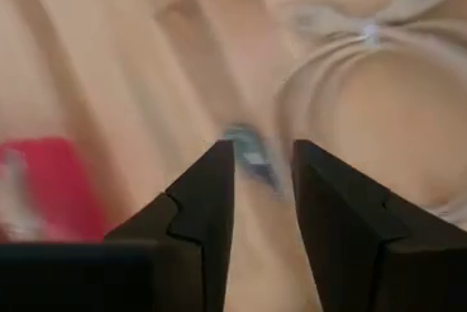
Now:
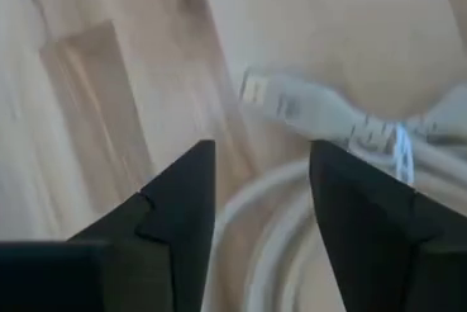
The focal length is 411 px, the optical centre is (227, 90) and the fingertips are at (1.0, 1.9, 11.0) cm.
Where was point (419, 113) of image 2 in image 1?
[382, 9]
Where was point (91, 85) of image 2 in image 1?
[189, 32]
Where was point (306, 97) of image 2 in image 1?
[315, 13]
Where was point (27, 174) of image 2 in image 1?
[161, 96]
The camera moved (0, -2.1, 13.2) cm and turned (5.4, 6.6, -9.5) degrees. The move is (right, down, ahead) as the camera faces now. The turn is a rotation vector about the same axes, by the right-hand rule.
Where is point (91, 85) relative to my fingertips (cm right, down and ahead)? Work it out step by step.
Match in image 1: (189, 32)
Lens distortion: small
Corrected for the turn = (189, 32) rotated by (-5.4, -6.6, 9.5) degrees = (148, 61)
Disparity in x = 148 - 91 = 57 px
Pixels from centre = 148 - 227 = -79 px
Depth = (focal length · move right - pixels from centre · move ahead) / disparity = (411 · 0 - (-79) · 13.2) / 57 = (0 - (-1042.8)) / 57 = 1042.8 / 57 = 18.3 cm
Right of the camera = (x - centre x) · depth / focal length = (91 - 227) · 18.3 / 411 = -6.1 cm
Down from the camera = (y - centre y) · depth / focal length = (85 - 90) · 18.3 / 411 = -0.2 cm
From the fingertips = (right, down, depth) - fingertips = (-6.1, -0.2, 18.3) - (1.0, 1.9, 11.0) = (-7.1, -2.1, 7.3) cm
Would closing now pinch that exact spot? no
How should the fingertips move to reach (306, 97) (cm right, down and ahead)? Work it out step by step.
Match in image 1: (315, 13)
Lens distortion: small, but the shift is too small to rely on once the turn is undone
Estimated depth ≈ 16.7 cm
Right of the camera = (x - centre x) · depth / focal length = (306 - 227) · 16.7 / 411 = 3.2 cm
Down from the camera = (y - centre y) · depth / focal length = (97 - 90) · 16.7 / 411 = 0.3 cm
From the fingertips = (right, down, depth) - fingertips = (3.2, 0.3, 16.7) - (1.0, 1.9, 11.0) = (2.2, -1.6, 5.7) cm
Would closing now pinch that exact spot? no
